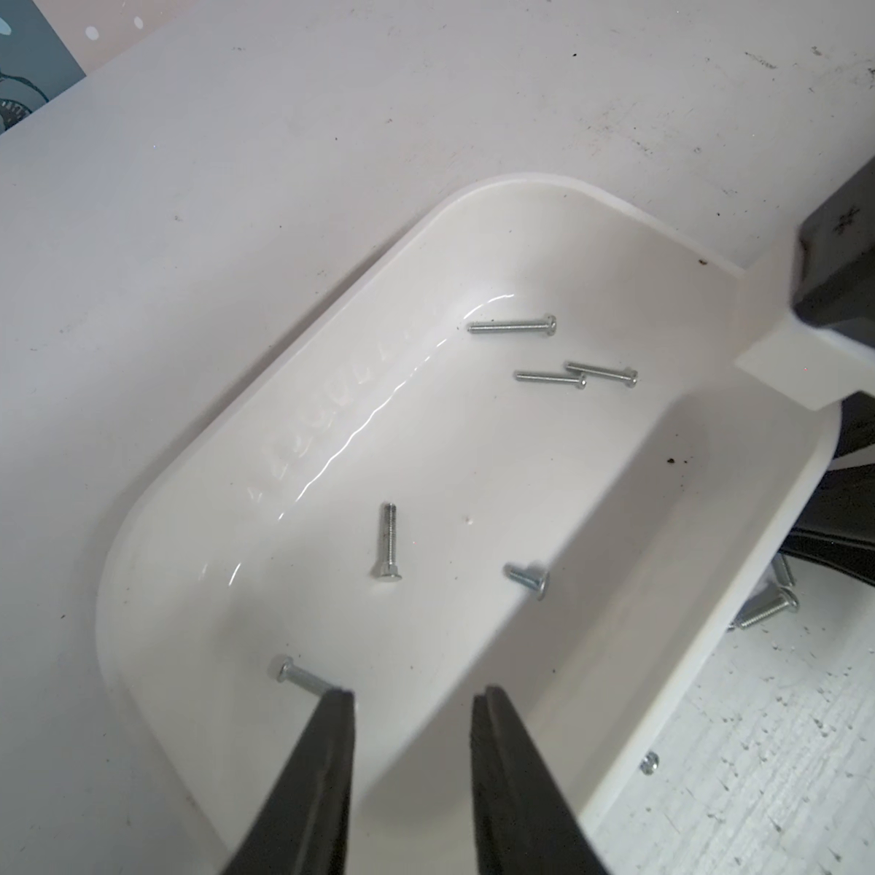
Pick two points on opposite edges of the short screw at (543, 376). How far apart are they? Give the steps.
True size ~ 3.5 cm
Edge pixels: (514, 372), (585, 382)
Size in pixels = sqrt((585 - 514)**2 + (382 - 372)**2) = 72 px
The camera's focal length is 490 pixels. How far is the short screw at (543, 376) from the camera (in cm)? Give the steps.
Distance from the camera = focal length * true size / size in pixels = 490 * 3.5 / 72 = 23.8 cm
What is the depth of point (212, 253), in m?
0.303
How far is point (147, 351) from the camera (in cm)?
28.1
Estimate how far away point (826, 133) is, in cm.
28.7
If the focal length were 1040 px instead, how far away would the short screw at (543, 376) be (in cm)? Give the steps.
Distance from the camera = focal length * true size / size in pixels = 1040 * 3.5 / 72 = 50.6 cm
